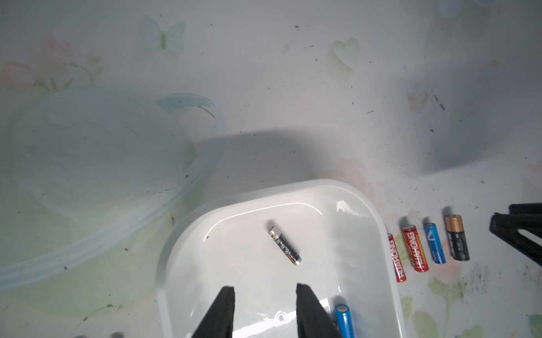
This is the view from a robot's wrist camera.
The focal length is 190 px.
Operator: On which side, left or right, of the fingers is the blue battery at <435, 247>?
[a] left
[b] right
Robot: [b]
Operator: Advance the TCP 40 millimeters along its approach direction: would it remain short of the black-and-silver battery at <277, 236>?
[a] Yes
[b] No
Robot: [a]
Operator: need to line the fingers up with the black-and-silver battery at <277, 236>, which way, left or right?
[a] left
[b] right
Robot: [b]
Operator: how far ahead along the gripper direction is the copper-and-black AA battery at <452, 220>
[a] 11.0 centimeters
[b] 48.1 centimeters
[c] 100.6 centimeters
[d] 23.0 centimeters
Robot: [a]
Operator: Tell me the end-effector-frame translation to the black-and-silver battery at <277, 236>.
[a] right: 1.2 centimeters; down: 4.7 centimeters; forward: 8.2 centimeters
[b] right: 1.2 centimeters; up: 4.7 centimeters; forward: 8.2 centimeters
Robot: [a]
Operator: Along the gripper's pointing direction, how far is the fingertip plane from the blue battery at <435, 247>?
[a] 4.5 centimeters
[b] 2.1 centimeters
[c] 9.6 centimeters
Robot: [c]
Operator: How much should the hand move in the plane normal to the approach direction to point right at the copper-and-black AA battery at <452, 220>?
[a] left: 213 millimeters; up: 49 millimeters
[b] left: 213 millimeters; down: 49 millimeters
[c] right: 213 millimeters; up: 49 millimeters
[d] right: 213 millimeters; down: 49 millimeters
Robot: [d]
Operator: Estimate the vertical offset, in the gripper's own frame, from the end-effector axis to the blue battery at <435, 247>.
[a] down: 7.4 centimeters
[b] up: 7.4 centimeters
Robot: [a]
